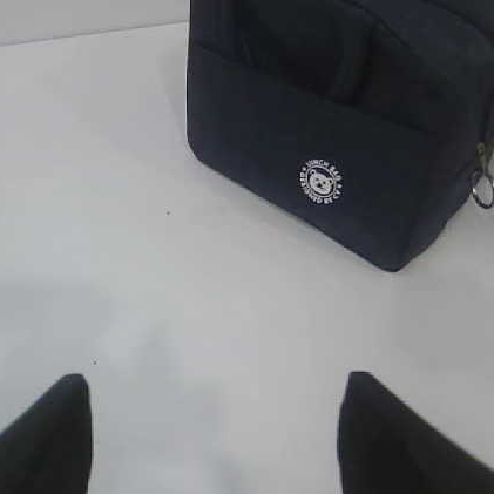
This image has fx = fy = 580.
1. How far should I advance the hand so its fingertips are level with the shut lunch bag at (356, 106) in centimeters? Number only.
27.4
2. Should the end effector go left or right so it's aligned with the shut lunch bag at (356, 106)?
right
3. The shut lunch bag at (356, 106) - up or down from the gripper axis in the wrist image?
up
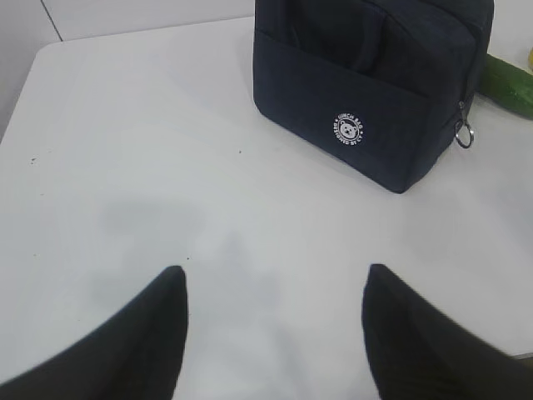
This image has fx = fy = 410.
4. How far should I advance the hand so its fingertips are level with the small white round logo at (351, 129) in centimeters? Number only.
30.2
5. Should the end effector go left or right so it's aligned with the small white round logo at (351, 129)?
right
